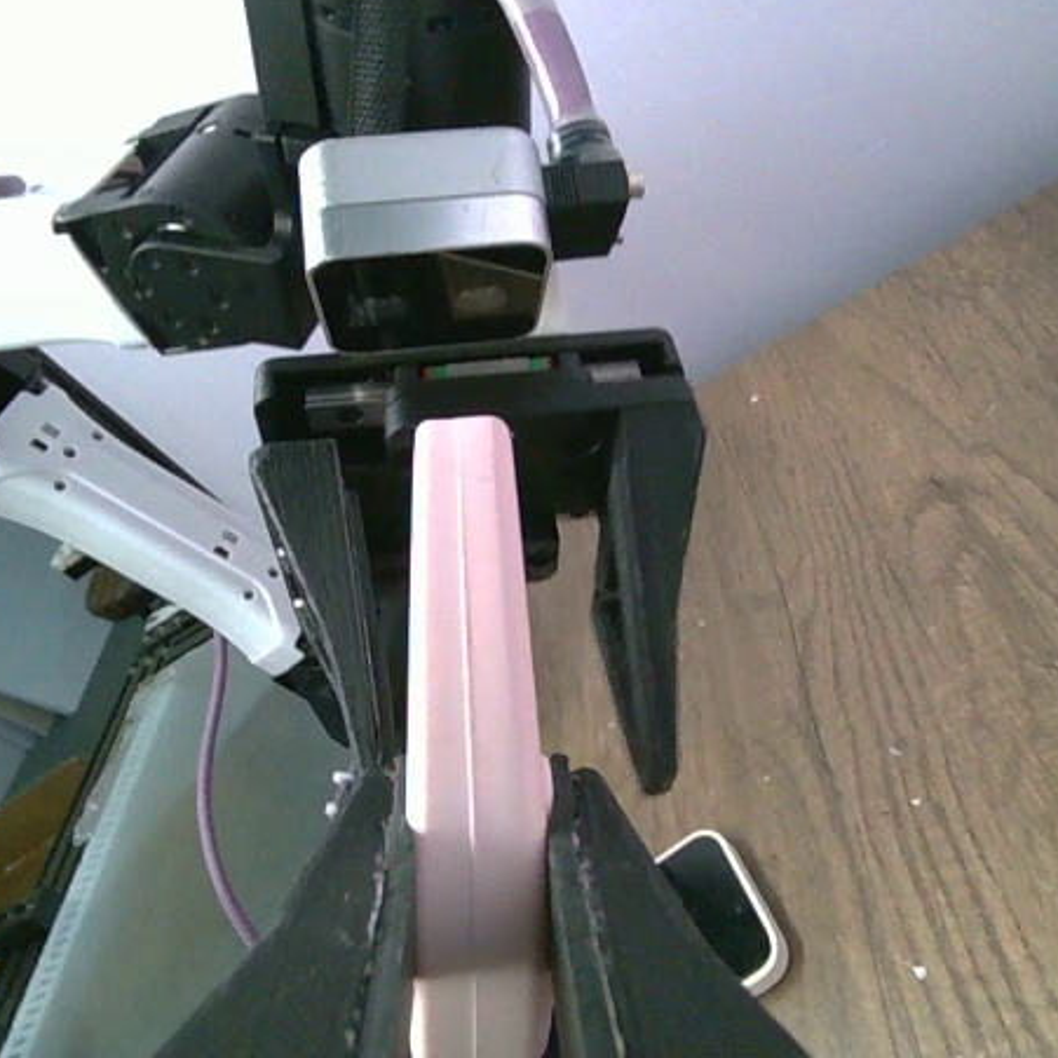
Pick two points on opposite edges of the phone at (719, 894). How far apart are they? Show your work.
Real size ≈ 7.6 cm
Edge pixels: (685, 838), (775, 984)
Size in pixels = √((775 - 685)² + (984 - 838)²) = 172 px
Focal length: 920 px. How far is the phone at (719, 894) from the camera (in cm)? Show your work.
Depth = focal length × real size / size in pixels = 920 × 7.6 / 172 = 40.7 cm
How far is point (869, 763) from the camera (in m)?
0.415
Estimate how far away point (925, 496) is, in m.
0.494
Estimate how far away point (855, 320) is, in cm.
63.4
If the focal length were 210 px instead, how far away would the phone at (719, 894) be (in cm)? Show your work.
Depth = focal length × real size / size in pixels = 210 × 7.6 / 172 = 9.3 cm
